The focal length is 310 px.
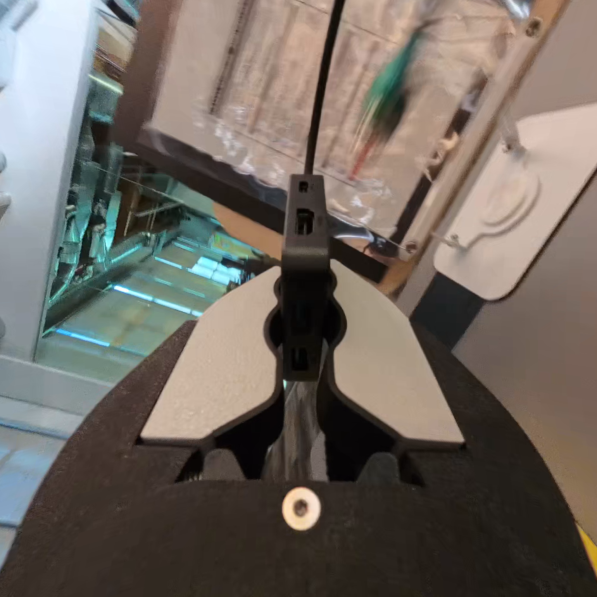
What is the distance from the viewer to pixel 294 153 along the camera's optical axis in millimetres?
319

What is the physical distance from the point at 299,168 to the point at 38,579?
0.330 metres

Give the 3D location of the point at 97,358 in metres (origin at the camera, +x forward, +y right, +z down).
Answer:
(3.240, -2.026, 0.579)

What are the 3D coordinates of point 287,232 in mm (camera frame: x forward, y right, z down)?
(92, -3, -20)

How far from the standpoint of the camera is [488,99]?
257 millimetres

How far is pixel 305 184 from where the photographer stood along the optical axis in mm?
115

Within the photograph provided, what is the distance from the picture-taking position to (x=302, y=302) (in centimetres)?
9.3

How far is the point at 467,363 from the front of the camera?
36.8 cm

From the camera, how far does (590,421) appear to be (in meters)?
0.238

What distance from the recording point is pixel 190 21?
0.303m

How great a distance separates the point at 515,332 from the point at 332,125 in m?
0.284

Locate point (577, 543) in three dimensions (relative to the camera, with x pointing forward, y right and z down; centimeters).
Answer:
(5.0, 4.4, 3.8)

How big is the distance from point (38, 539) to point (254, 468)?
0.341 meters

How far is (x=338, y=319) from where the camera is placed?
98 millimetres

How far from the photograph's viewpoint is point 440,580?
1.70 inches

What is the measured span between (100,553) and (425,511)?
48mm

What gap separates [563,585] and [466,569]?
0.051 ft
